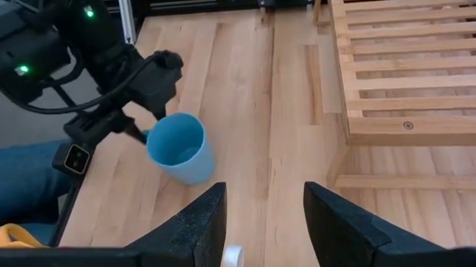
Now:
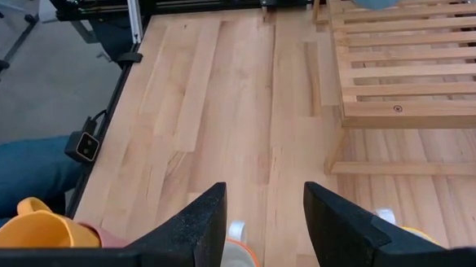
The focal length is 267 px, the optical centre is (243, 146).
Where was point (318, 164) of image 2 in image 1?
[320, 177]
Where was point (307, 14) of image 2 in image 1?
[308, 15]
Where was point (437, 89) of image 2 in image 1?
[451, 104]
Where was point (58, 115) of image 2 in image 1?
[55, 117]
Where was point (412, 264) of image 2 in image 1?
on the gripper
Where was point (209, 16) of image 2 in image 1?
[204, 18]
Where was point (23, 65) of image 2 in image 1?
hidden
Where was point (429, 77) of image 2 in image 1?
[441, 89]
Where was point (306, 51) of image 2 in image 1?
[307, 55]
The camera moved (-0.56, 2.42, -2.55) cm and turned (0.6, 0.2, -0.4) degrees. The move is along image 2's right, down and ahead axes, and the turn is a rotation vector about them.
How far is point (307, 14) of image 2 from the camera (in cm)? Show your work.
In image 1: (308, 15)
Lens distortion: small
With the camera's turn undone = (308, 15) rotated by (-0.6, -0.2, 0.4) degrees = (308, 19)
Parallax in y = 19 − 14 = 5 px, too small to triangulate
Depth ≈ 63.1 cm
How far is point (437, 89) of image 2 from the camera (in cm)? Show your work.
In image 1: (451, 104)
Lens distortion: small
With the camera's turn undone = (451, 104) rotated by (-0.6, -0.2, 0.4) degrees = (449, 108)
Parallax in y = 108 − 89 = 19 px
Pixels from centre = 108 − 146 = -38 px
Depth = (focal length × move down − pixels from centre × move ahead) ÷ parallax = (267 × 2.42 − (-38) × (-2.55)) ÷ 19 = (646.14 − 96.9) ÷ 19 = 549.24 ÷ 19 = 28.9 cm
